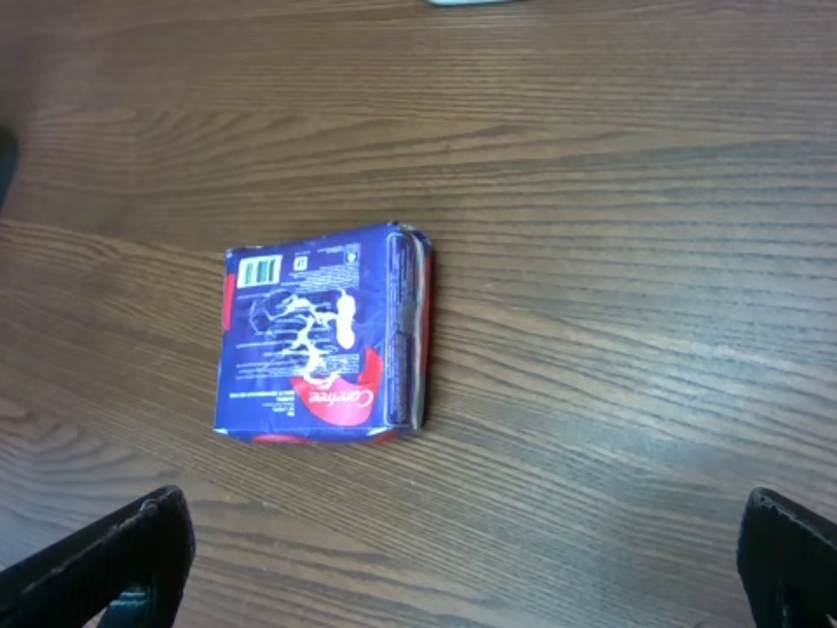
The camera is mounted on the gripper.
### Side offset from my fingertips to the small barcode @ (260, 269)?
Left 12.6 cm

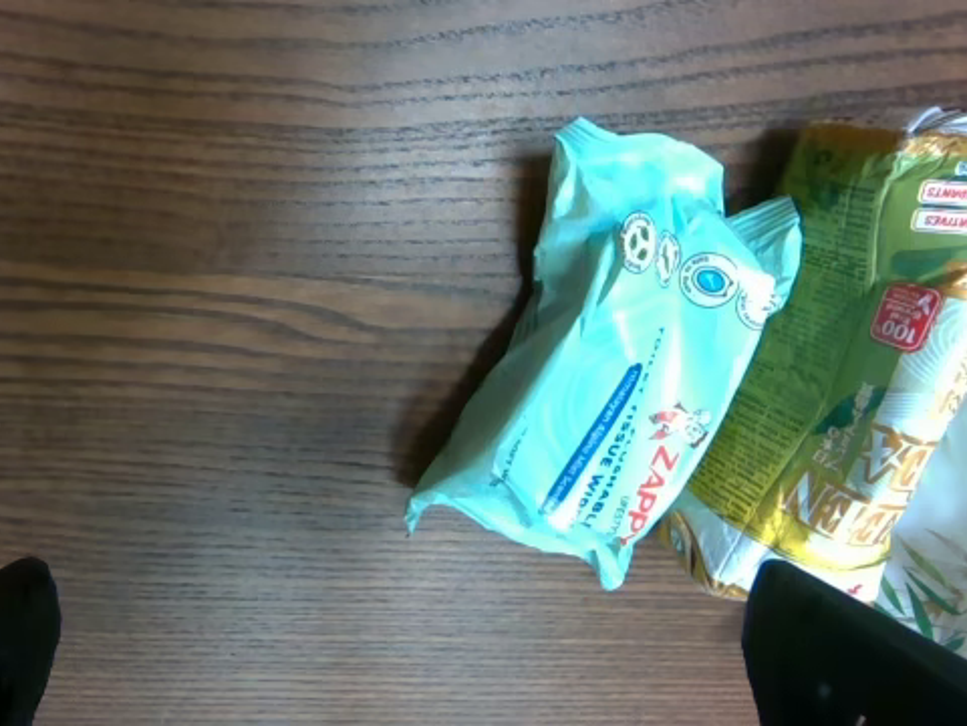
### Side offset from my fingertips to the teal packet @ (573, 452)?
Right 5.0 cm

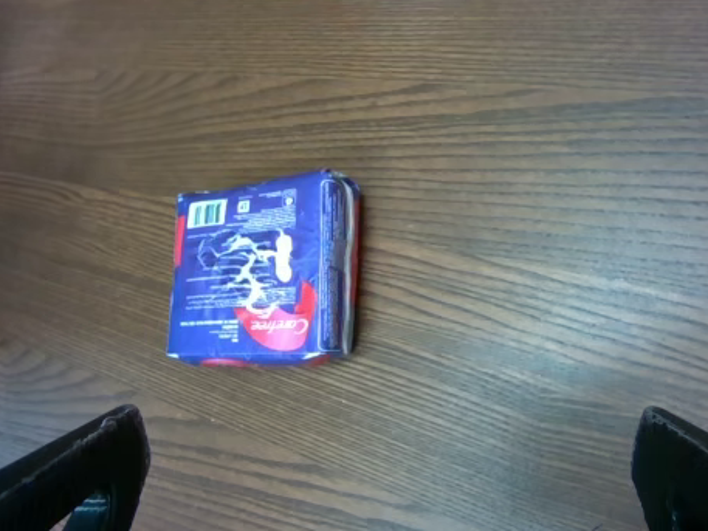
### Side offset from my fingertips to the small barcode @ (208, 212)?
Left 12.5 cm

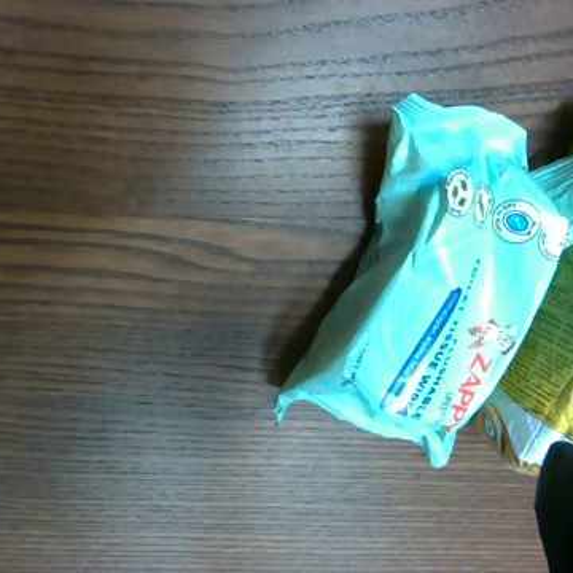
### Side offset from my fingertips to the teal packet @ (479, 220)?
Right 7.0 cm

